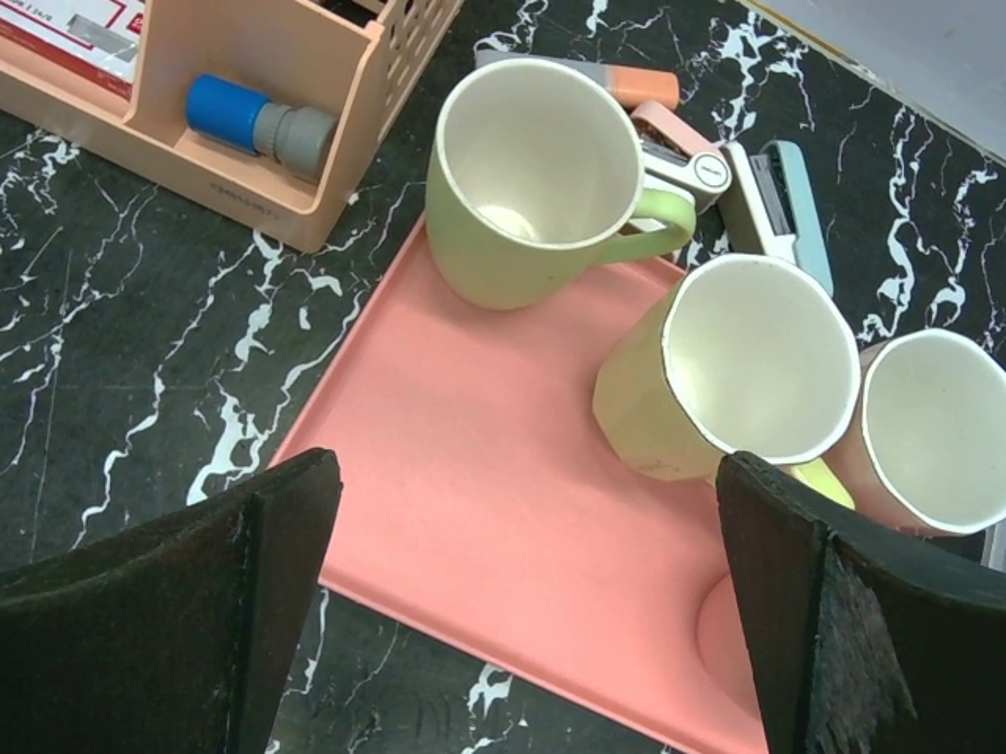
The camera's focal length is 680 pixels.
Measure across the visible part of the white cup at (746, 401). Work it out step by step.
True span ≈ 7.9 cm
Opposite edges: (657, 303), (803, 463)
Span in the image = sqrt((803 - 657)^2 + (463 - 303)^2) = 217 px
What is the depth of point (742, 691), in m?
0.30
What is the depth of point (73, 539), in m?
0.28
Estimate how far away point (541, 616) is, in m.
0.32
